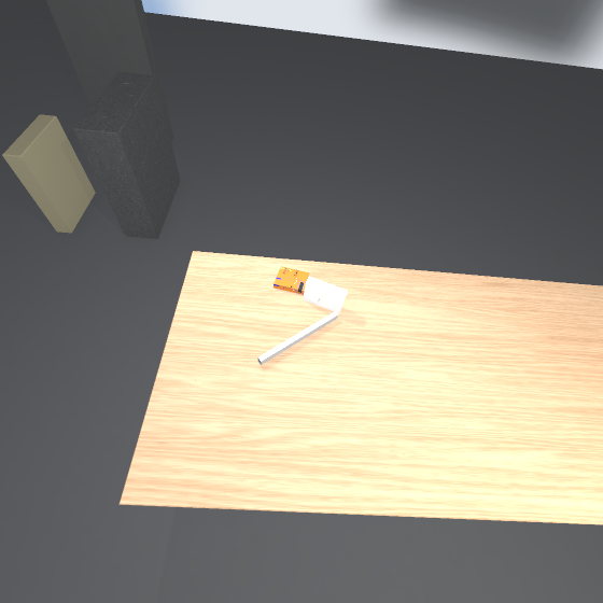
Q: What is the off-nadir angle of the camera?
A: around 34 deg
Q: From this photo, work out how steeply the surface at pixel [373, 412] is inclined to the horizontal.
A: around 0 deg
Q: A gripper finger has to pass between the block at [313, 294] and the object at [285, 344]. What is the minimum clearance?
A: around 1.1cm
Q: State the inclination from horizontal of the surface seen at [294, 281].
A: around 13 deg
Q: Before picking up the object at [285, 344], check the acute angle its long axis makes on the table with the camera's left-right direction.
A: around 36 deg
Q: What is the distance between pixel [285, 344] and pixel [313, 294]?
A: around 16.5cm
